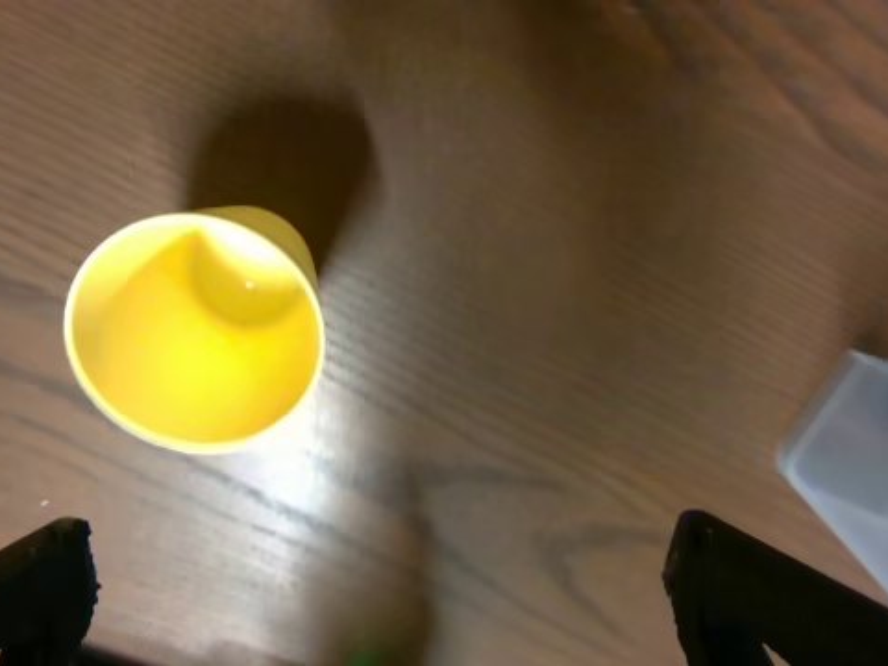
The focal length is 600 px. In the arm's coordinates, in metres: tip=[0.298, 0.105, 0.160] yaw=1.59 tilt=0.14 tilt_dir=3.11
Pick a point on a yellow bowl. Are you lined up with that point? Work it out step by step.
Yellow bowl: pixel (193, 317)
Going straight down, the gripper lands at: (364, 287)
Gap right in the image: about -0.071 m
Gap up in the image: about -0.010 m
Image right, in the arm's axes = (cos(yaw), sin(yaw)) = (cos(1.59), sin(1.59)) = (-0.019, 1.000)
Image up, in the arm's axes = (-sin(yaw), cos(yaw)) = (-1.000, -0.019)
Move = gap right * image right + gap up * image up = -0.071 * (-0.019, 1.000) + (-0.010) * (-1.000, -0.019) = (0.011, -0.071) m
Target = tip + move = (0.298, 0.105) + (0.011, -0.071) = (0.309, 0.034) m
Length of the move = sqrt(0.011^2 + (-0.071)^2) = 0.072 m
Lined up (within 0.02 m)? 0.072 >= 0.02, so no
